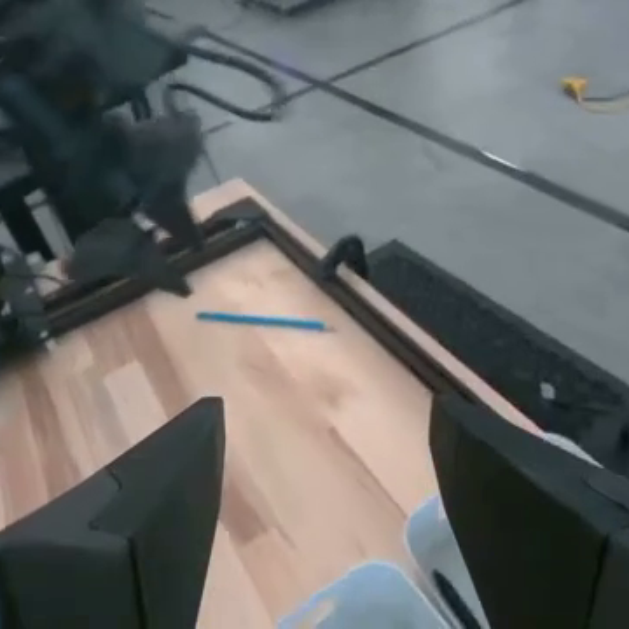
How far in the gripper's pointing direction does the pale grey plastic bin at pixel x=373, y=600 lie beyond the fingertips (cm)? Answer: 18.8 centimeters
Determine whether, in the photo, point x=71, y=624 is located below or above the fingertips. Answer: Below
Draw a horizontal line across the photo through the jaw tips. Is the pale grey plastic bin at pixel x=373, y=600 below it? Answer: Yes
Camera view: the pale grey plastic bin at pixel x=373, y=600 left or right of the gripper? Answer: Right
